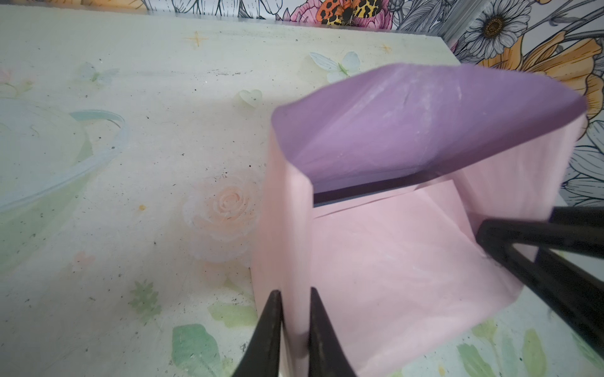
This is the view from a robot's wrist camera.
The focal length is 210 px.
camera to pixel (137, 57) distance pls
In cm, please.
about 30.2 centimetres
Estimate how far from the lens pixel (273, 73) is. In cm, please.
about 35.0 centimetres
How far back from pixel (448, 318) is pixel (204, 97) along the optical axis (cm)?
about 19.1 centimetres
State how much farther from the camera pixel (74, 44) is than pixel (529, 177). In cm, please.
about 17.9 centimetres
